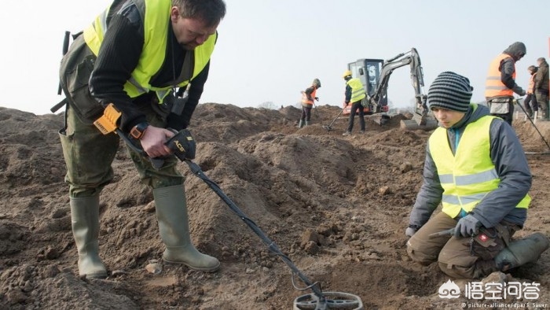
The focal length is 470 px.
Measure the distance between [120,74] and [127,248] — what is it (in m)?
1.44

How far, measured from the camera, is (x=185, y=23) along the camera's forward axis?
257 centimetres

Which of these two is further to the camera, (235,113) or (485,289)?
(235,113)

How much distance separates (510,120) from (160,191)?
597 cm

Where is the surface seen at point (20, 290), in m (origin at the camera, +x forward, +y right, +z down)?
(2.40, -1.29, 0.69)

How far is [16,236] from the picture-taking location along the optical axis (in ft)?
12.1

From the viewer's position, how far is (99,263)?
305cm

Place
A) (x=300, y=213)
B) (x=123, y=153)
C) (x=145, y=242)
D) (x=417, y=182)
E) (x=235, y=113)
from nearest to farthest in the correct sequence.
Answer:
(x=145, y=242) → (x=300, y=213) → (x=417, y=182) → (x=123, y=153) → (x=235, y=113)

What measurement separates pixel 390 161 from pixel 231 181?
12.4 ft

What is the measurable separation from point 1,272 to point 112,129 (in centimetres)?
102

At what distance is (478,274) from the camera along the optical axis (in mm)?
2912

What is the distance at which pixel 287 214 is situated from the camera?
4.30 m

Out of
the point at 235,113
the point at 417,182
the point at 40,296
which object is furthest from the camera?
the point at 235,113

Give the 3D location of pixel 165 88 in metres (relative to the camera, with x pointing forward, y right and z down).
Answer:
(2.93, -0.68, -0.41)

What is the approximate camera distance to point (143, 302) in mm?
2691

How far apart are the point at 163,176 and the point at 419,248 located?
5.84 ft

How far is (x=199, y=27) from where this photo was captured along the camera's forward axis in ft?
8.33

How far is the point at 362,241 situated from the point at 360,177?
2.64m

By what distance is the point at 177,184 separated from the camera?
10.0 ft

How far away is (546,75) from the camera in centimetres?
1148

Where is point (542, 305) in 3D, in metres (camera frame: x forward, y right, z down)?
(2.42, 1.36, 0.77)

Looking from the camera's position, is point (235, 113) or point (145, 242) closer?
point (145, 242)
